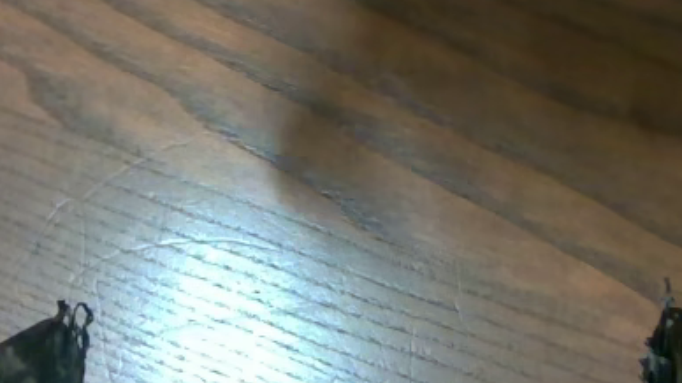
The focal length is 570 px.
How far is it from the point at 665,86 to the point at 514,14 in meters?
0.04

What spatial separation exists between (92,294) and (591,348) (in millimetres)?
138

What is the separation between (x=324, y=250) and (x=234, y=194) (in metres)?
0.03

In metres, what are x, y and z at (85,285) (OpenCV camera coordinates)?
(-0.073, 0.027, 0.165)

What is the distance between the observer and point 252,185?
15.3cm

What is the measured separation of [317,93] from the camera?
146 millimetres

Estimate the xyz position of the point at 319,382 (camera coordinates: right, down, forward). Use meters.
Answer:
(-0.006, 0.053, 0.162)

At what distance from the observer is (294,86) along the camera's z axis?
0.15 metres

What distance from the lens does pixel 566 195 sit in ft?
0.47

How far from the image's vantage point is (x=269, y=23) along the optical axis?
144 mm

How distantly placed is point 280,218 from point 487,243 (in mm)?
55

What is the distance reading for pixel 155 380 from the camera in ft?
0.55

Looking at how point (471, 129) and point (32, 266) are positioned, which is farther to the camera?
point (32, 266)

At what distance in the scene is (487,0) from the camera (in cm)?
13.7

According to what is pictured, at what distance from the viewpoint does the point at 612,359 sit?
5.90 inches

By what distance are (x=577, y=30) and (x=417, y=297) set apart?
3.11 inches

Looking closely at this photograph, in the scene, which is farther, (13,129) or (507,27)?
(13,129)

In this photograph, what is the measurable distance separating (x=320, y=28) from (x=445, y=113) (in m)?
0.04

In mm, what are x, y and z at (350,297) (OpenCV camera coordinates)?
(3, 28, 156)

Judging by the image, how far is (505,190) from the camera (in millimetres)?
145
